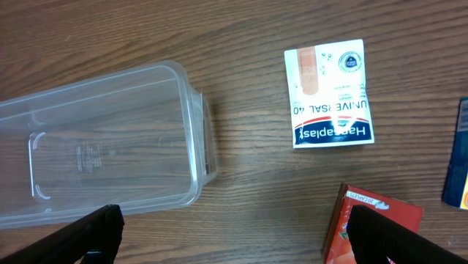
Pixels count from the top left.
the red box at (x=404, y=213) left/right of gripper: Right
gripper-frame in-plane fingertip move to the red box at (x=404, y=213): Right 6 inches, then down 4 inches
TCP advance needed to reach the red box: 4 inches
